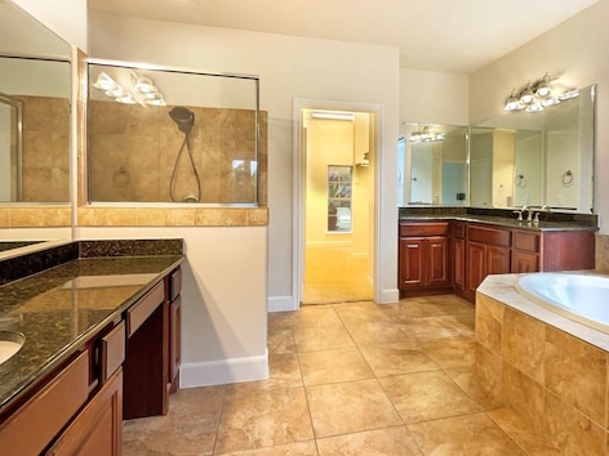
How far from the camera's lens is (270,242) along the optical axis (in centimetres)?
365

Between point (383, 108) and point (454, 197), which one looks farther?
point (454, 197)

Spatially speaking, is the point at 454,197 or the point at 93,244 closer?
the point at 93,244

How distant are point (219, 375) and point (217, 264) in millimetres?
680

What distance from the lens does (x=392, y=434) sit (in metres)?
1.69

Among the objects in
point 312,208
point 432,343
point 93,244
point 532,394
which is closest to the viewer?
point 532,394

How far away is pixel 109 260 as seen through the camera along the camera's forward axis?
2003mm

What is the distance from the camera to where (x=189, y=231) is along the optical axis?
2190 millimetres

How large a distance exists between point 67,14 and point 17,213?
1118 millimetres

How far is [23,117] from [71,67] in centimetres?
48

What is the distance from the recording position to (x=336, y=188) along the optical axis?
817 centimetres

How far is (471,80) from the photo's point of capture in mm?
4413

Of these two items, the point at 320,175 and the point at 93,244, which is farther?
the point at 320,175

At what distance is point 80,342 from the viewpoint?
3.10 ft

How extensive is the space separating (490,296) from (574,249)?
1348mm

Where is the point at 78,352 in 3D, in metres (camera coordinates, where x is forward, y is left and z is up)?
(0.98, 0.56, -0.31)

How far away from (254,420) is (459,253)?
9.31ft

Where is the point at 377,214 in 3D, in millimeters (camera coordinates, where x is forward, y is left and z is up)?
(3793, -791, 143)

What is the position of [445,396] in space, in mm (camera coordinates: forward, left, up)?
(1990, -813, -961)

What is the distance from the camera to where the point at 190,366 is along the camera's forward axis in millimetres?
2266

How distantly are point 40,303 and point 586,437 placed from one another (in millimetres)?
2070

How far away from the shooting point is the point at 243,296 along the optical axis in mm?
2264

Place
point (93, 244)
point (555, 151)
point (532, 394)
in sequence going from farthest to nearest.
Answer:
1. point (555, 151)
2. point (93, 244)
3. point (532, 394)
